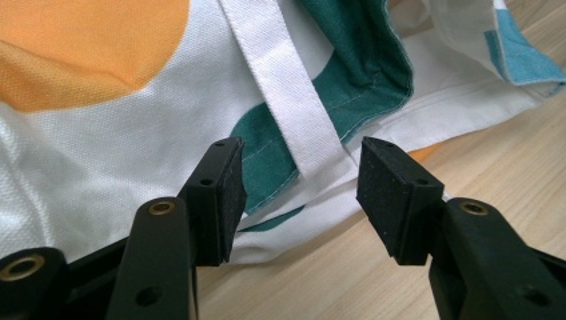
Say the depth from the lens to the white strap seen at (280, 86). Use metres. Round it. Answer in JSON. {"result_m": 0.13}
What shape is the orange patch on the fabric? The part of it in view has a rounded, curved edge, like part of a circle or oval.
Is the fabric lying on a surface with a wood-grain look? Yes, it is.
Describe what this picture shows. A black two-fingered gripper is held over a white fabric item with orange, green and blue patches and a white strap, lying on a light wood-look surface.
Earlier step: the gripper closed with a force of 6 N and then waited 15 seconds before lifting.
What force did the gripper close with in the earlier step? The gripper closed with a force of 6 N.
